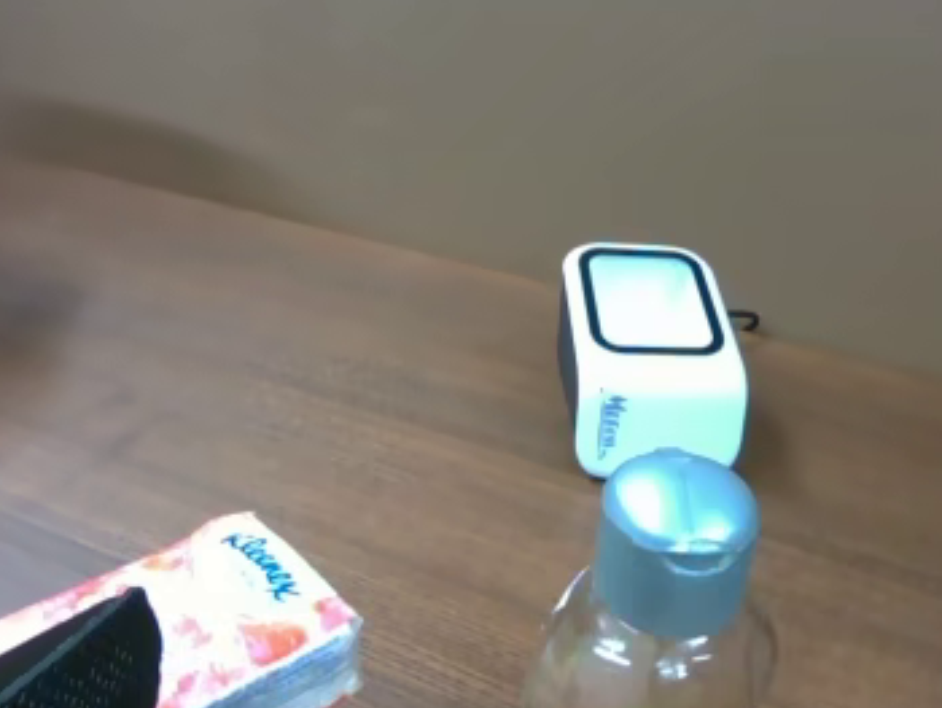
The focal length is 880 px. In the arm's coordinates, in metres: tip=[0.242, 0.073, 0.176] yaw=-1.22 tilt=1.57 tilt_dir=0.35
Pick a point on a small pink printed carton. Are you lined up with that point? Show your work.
Small pink printed carton: at (189, 631)
Going straight down, the gripper lands: below the image
Gap right in the image ≈ -0.079 m
Gap up in the image ≈ 0.076 m
Image right, in the arm's axes = (cos(yaw), sin(yaw)) = (cos(-1.22), sin(-1.22)) = (0.344, -0.939)
Image up, in the arm's axes = (-sin(yaw), cos(yaw)) = (0.939, 0.344)
Move = gap right × image right + gap up × image up = -0.079 × (0.344, -0.939) + 0.076 × (0.939, 0.344) = (0.044, 0.100) m
Goal = tip + move = (0.242, 0.073) + (0.044, 0.100) = (0.286, 0.173) m
Length of the move = √(0.044² + 0.100²) = 0.109 m
Lined up (within 0.02 m)? 0.109 ≥ 0.02, so no
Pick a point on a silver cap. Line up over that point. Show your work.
Silver cap: at (655, 620)
Going straight down, the gripper lands: below the image
Gap right in the image ≈ 0.020 m
Gap up in the image ≈ 0.059 m
Image right, in the arm's axes = (cos(yaw), sin(yaw)) = (cos(-1.22), sin(-1.22)) = (0.344, -0.939)
Image up, in the arm's axes = (-sin(yaw), cos(yaw)) = (0.939, 0.344)
Move = gap right × image right + gap up × image up = 0.020 × (0.344, -0.939) + 0.059 × (0.939, 0.344) = (0.062, 0.002) m
Goal = tip + move = (0.242, 0.073) + (0.062, 0.002) = (0.304, 0.075) m
Length of the move = √(0.062² + 0.002²) = 0.062 m
Lined up before moving (within 0.02 m)? 0.062 ≥ 0.02, so no
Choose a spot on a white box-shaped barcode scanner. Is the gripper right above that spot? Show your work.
White box-shaped barcode scanner: at (652, 356)
Going straight down, the gripper lands: below the image
Gap right in the image ≈ 0.050 m
Gap up in the image ≈ 0.330 m
Image right, in the arm's axes = (cos(yaw), sin(yaw)) = (cos(-1.22), sin(-1.22)) = (0.344, -0.939)
Image up, in the arm's axes = (-sin(yaw), cos(yaw)) = (0.939, 0.344)
Move = gap right × image right + gap up × image up = 0.050 × (0.344, -0.939) + 0.330 × (0.939, 0.344) = (0.327, 0.067) m
Goal = tip + move = (0.242, 0.073) + (0.327, 0.067) = (0.569, 0.140) m
Length of the move = √(0.327² + 0.067²) = 0.334 m
Lined up (within 0.02 m)? 0.334 ≥ 0.02, so no
